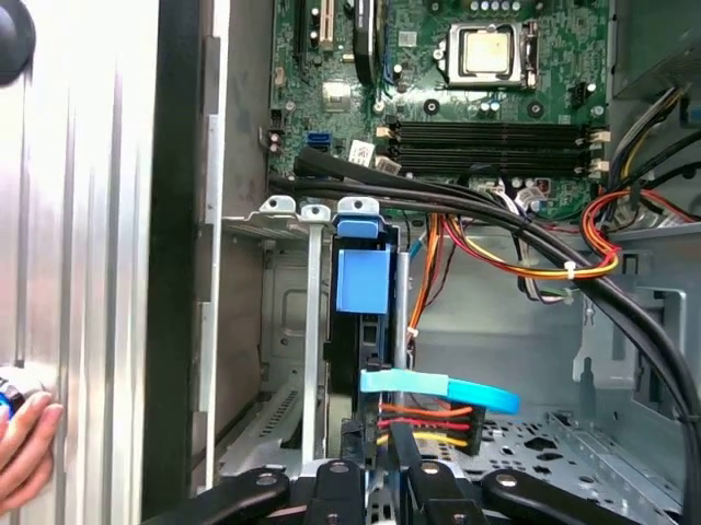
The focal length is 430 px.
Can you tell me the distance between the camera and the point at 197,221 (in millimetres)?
172

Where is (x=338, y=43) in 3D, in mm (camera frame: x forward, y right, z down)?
(326, -9, -170)

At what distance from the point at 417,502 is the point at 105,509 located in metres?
0.368

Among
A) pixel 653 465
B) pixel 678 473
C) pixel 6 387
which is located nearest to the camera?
pixel 678 473

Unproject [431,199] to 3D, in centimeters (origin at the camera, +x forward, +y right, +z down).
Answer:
(25.5, 4.7, -4.0)

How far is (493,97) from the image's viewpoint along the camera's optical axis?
31.8 centimetres

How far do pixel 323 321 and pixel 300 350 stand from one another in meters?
0.158

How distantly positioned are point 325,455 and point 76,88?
35.4cm

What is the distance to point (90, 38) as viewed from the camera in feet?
1.150

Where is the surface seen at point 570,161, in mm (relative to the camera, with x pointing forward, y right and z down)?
(309, 158, -76)

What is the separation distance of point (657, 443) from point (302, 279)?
252 millimetres

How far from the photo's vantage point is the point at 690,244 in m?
0.225

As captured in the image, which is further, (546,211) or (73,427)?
(73,427)

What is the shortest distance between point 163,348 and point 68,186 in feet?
0.852

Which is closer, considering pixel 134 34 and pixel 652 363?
pixel 652 363

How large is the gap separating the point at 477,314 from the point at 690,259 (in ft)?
0.471

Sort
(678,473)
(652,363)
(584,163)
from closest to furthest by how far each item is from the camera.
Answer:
(652,363)
(678,473)
(584,163)

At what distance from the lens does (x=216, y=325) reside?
17.8cm

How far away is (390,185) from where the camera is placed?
25.5 cm

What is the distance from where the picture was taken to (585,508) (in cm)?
9.5

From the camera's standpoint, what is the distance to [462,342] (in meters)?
0.336

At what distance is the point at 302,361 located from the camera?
1.113 feet

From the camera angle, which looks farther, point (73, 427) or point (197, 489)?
point (73, 427)
